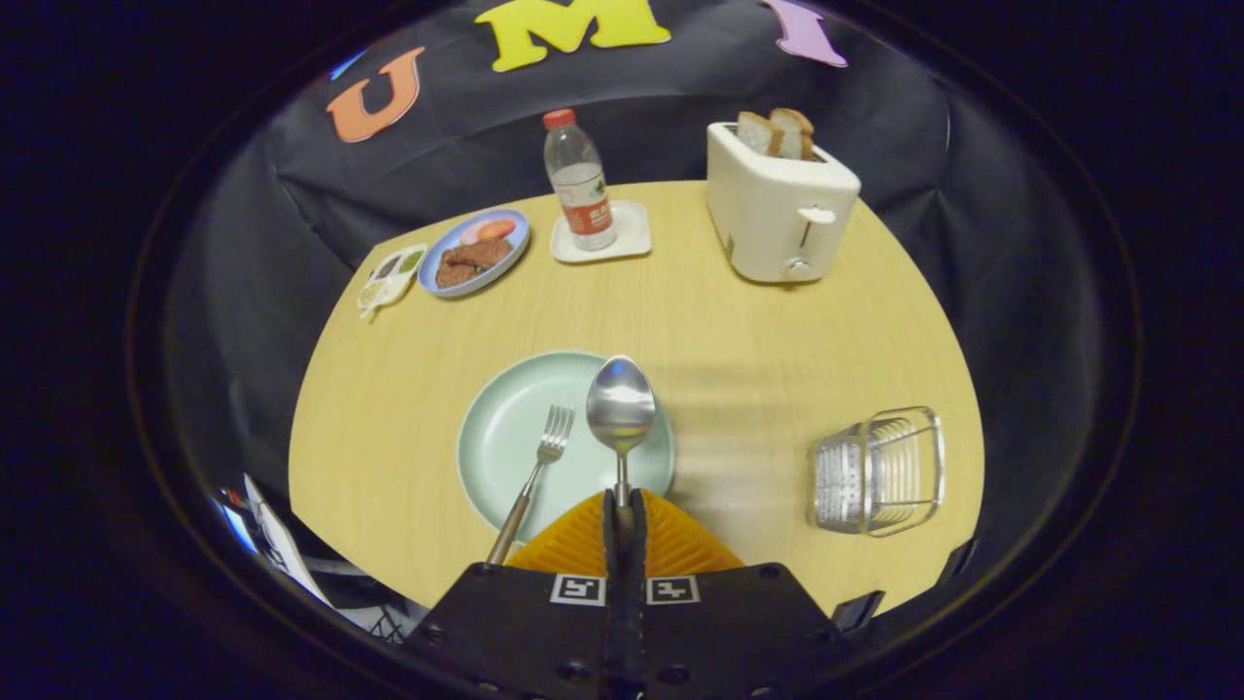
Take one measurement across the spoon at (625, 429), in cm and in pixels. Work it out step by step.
Actual size ~ 3.1 cm
Opposite edges: (598, 439), (653, 420)
Apparent size = sqrt((653 - 598)**2 + (439 - 420)**2) = 58 px
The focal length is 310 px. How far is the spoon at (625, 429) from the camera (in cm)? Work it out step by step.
Depth = focal length * actual size / apparent size = 310 * 3.1 / 58 = 16.6 cm
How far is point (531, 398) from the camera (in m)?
0.298
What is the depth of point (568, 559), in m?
0.078
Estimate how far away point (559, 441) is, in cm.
27.4
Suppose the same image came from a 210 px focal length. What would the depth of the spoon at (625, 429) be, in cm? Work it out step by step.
Depth = focal length * actual size / apparent size = 210 * 3.1 / 58 = 11.2 cm
